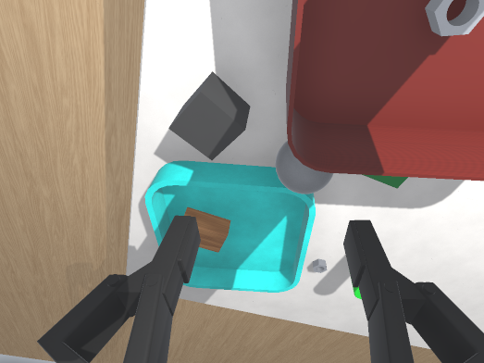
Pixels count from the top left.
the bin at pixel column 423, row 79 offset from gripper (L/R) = 0.127 metres to the right
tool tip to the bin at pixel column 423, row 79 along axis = 0.144 metres
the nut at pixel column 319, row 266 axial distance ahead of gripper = 0.145 metres
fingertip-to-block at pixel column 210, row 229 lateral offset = 0.076 metres to the left
